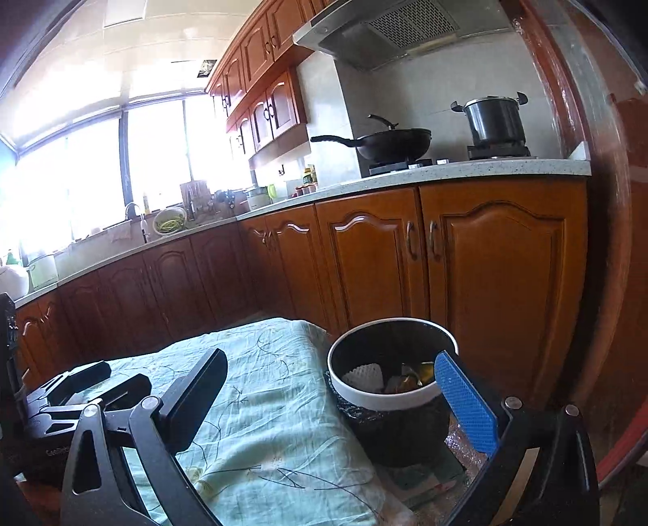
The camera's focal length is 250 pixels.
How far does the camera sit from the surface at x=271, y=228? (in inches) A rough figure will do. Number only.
51

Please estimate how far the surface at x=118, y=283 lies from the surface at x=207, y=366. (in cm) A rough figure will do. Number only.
168

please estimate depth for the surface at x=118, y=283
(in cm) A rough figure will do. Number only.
117

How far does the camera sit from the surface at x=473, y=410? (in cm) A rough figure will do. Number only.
7

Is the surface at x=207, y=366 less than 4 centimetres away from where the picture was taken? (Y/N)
N

